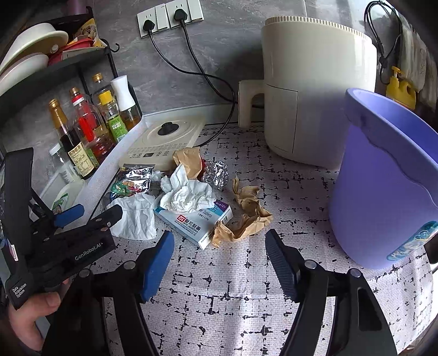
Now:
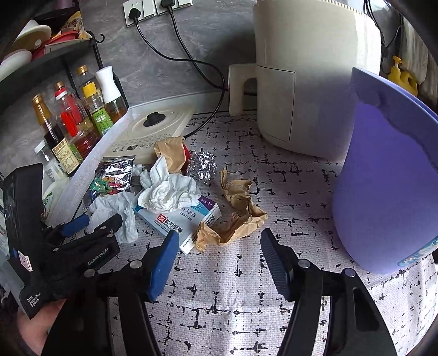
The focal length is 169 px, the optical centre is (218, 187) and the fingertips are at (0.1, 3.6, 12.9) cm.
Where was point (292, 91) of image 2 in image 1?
[295, 107]
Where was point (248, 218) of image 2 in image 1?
[257, 218]
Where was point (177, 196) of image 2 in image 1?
[196, 199]
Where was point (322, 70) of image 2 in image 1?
[323, 86]
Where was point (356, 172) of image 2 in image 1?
[349, 182]
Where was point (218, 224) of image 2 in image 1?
[230, 224]
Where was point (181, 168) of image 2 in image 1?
[197, 175]
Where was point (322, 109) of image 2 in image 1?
[322, 123]
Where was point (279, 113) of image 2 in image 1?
[284, 127]
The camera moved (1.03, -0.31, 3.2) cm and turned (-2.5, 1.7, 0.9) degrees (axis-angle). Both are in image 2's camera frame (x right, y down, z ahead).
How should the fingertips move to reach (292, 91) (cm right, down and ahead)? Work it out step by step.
Match in image 1: (295, 107)
Lens distortion: too large to triangulate
Depth by eye ≈ 17.8 cm
Right of the camera ≈ 9.6 cm
Down from the camera ≈ -12.5 cm
Offset = (right, down, depth) - fingertips = (9.6, -12.5, 17.8) - (0.1, 3.6, 12.9) = (9.5, -16.1, 4.9) cm
Between the fingers? no
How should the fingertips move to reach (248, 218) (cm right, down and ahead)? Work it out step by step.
Match in image 1: (257, 218)
Lens distortion: small
Corrected for the turn = (257, 218) rotated by (2.5, -1.7, -0.9) degrees = (252, 210)
Shift in y = 210 - 218 = -8 px, too small to triangulate
Depth by eye ≈ 15.6 cm
Right of the camera = (x - centre x) · depth / focal length = (248 - 218) · 15.6 / 169 = 2.8 cm
Down from the camera = (y - centre y) · depth / focal length = (218 - 187) · 15.6 / 169 = 2.9 cm
Offset = (right, down, depth) - fingertips = (2.8, 2.9, 15.6) - (0.1, 3.6, 12.9) = (2.7, -0.7, 2.7) cm
Between the fingers? no
